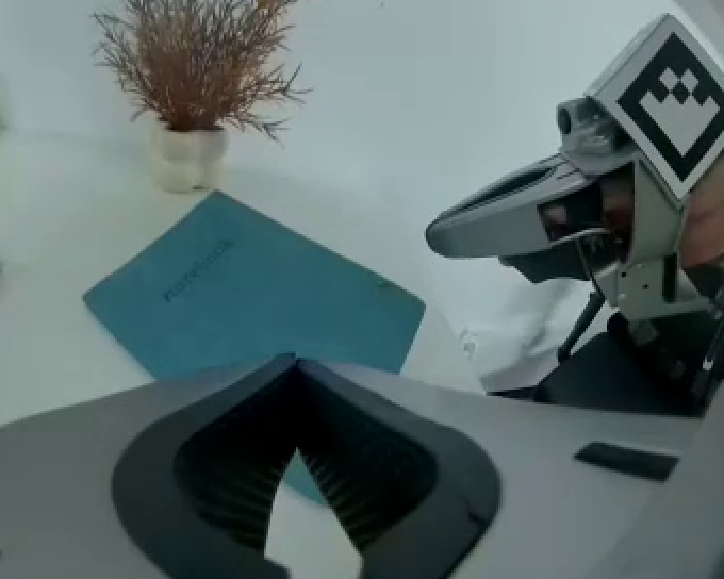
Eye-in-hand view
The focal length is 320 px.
[request] Locate the potted dried plant with one point. Not visible? Then just say 'skip'.
[reply] column 194, row 64
[request] distance camera pixel column 397, row 120
(in m)
[reply] about 0.471 metres
[request] Is the separation between pixel column 90, row 371 and the camera under 0.068 metres? (yes/no)
[reply] no
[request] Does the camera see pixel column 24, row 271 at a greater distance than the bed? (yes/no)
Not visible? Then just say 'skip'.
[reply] skip
